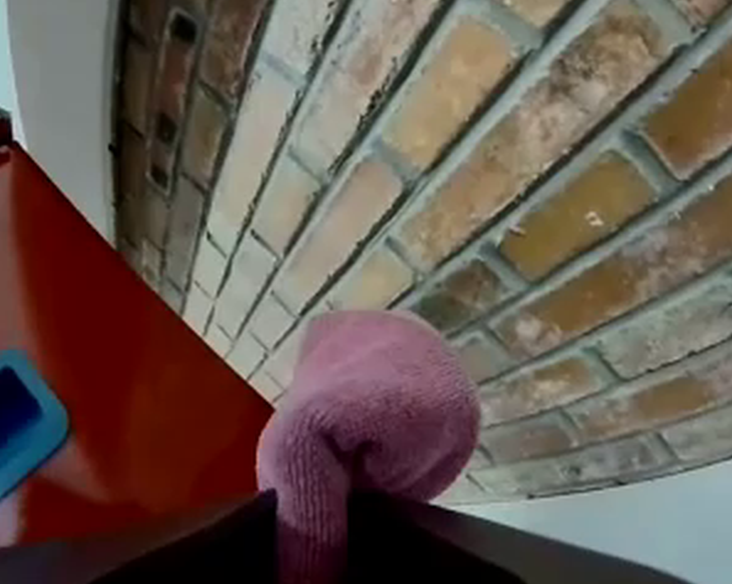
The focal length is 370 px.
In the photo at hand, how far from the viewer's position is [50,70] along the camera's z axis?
0.753 feet

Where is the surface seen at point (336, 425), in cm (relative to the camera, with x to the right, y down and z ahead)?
(-0.7, 3.5, 9.4)

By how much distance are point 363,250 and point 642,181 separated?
223 millimetres

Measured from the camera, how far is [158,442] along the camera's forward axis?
0.10 metres

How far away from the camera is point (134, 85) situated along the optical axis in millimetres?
340

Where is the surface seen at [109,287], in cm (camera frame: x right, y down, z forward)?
(-9.5, -0.2, 12.0)

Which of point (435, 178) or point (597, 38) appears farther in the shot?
point (435, 178)

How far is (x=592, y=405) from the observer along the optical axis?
0.31 m

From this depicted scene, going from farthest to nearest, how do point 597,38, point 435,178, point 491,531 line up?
point 435,178 > point 597,38 > point 491,531

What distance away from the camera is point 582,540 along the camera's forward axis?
336mm

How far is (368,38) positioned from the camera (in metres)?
0.23

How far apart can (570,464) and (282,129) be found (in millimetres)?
440

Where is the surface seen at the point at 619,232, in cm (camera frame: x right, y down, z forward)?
(16.6, -3.9, 22.3)

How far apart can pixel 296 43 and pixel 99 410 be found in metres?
0.27

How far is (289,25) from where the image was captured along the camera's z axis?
0.24m

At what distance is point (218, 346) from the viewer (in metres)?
0.63

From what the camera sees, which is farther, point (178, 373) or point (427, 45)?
point (427, 45)

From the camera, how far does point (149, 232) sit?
515 mm

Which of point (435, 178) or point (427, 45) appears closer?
point (427, 45)

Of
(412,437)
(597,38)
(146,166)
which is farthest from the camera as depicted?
(146,166)

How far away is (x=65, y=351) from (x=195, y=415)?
0.05 metres

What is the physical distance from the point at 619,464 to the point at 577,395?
0.348 ft

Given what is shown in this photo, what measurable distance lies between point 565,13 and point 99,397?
279 millimetres
